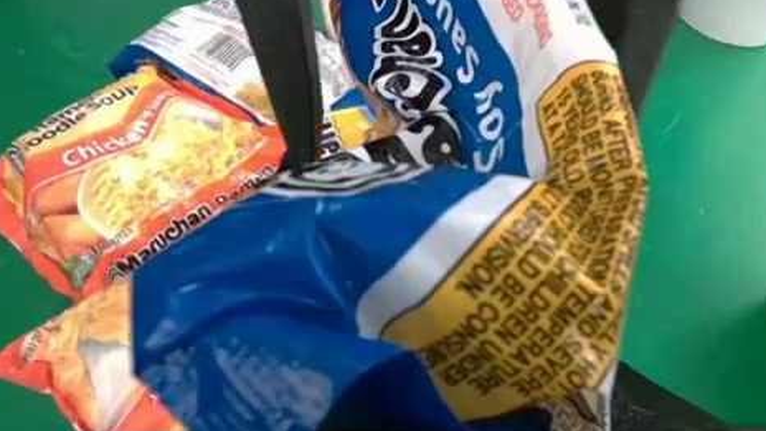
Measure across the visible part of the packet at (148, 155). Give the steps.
Real span ≈ 12.1 cm
Edges: (16, 243), (223, 106)
Span in the image = √((223 − 16)² + (243 − 106)²) = 248 px
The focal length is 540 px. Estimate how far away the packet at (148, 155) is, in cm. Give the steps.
Depth = focal length × real span ÷ span in the image = 540 × 12.1 ÷ 248 = 26.3 cm
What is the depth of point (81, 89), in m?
0.34
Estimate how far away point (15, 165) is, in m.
0.27
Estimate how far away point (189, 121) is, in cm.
28.0
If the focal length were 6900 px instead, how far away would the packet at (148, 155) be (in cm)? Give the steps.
Depth = focal length × real span ÷ span in the image = 6900 × 12.1 ÷ 248 = 336.7 cm
